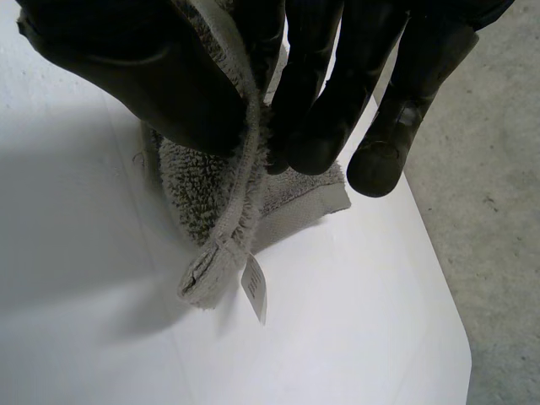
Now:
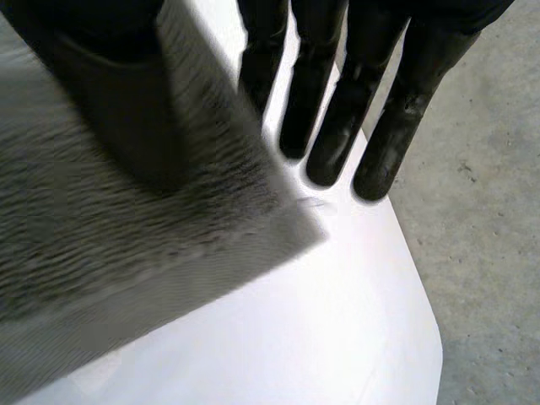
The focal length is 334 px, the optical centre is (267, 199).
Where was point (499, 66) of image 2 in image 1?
[515, 120]
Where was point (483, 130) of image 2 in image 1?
[502, 170]
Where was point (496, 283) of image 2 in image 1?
[517, 297]
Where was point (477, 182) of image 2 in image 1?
[499, 212]
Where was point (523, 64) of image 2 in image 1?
[533, 120]
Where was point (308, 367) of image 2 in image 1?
[380, 324]
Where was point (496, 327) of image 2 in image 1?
[519, 337]
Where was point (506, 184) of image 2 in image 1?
[523, 213]
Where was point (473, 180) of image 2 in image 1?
[496, 210]
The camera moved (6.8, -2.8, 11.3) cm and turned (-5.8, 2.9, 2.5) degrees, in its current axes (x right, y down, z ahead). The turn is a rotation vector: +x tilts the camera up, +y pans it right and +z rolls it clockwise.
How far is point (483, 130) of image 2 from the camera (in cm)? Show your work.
Match in image 1: (502, 170)
Lens distortion: small
Without the rotation = (502, 170) rotated by (5.8, -2.9, -2.5) degrees = (479, 127)
Parallax in x = 479 - 483 = -4 px, too small to triangulate
Depth ~ 41.4 cm
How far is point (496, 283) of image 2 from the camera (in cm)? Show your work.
Match in image 1: (517, 297)
Lens distortion: small
Without the rotation = (517, 297) rotated by (5.8, -2.9, -2.5) degrees = (490, 249)
Parallax in y = 249 - 283 = -34 px
Pixels from centre = 249 - 199 = 50 px
Depth = (focal length * move down - pixels from centre * move ahead) / parallax = (334 * (-2.8) - 50 * 11.3) / (-34) = (-935.2 - 565) / (-34) = -1500.2 / (-34) = 44.1 cm
